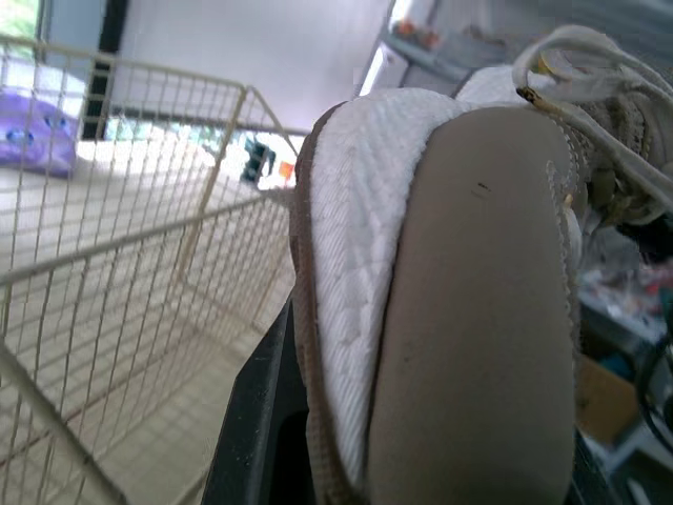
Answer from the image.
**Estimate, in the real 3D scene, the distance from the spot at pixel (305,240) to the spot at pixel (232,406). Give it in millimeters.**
29 millimetres

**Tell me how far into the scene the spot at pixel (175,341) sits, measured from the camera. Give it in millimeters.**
That's 346 millimetres.

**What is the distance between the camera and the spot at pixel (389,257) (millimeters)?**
Maybe 61 millimetres.

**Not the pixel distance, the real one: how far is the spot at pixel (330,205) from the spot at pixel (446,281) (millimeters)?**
~20 millimetres

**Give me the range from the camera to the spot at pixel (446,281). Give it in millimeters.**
Its depth is about 57 millimetres.

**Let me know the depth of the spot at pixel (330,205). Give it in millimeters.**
About 62 millimetres from the camera.

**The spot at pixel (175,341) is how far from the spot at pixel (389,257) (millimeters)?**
I get 328 millimetres.

